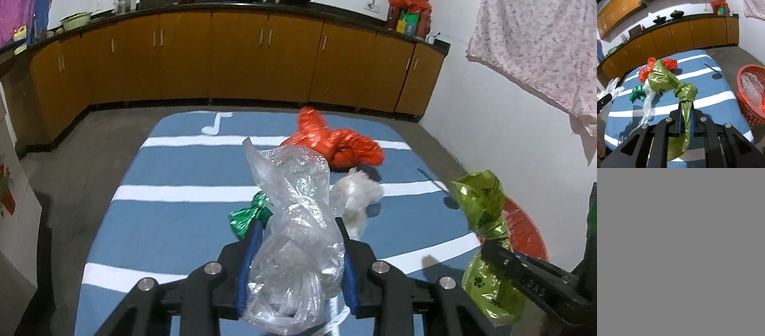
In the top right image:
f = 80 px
If I'm looking through this camera, how far away is the spot at <676, 90> (mm)? Number only. -> 115
I'm trying to tell which is farther from the camera, the dark green bag at <638, 93> or the knotted olive-green bag at <665, 82>. -> dark green bag
Depth of the red basket at <749, 113> from the viewer (mm)? Number only. -> 152
